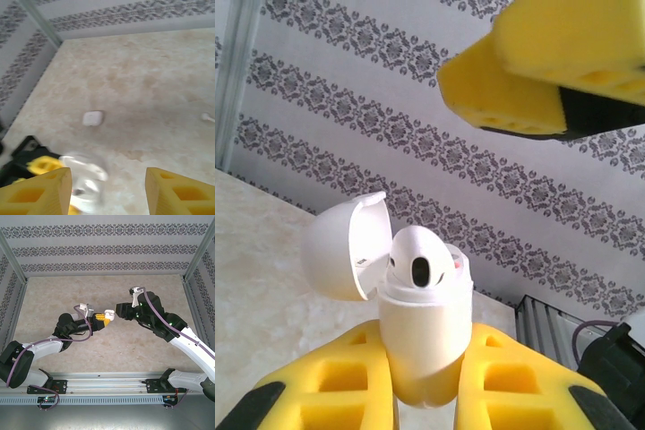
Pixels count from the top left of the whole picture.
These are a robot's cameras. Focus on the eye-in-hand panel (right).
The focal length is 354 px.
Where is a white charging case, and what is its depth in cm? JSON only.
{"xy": [422, 332], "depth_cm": 7.0}
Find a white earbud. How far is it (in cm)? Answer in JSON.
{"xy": [421, 260], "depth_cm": 7.0}
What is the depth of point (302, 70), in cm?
68.9
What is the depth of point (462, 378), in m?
0.066
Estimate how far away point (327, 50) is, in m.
0.667
